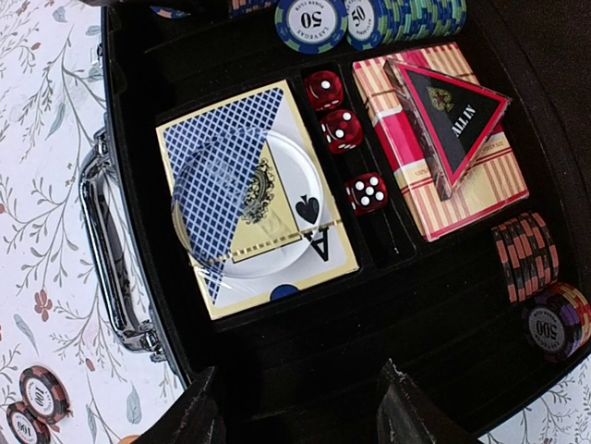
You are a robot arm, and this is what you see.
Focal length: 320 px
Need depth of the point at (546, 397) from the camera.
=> Approximately 139 mm.
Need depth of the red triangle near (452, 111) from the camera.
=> Approximately 122 mm.
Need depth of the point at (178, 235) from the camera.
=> Approximately 117 mm.
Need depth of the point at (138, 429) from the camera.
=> Approximately 137 mm.
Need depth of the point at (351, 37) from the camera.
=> Approximately 153 mm.
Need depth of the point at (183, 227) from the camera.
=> Approximately 121 mm.
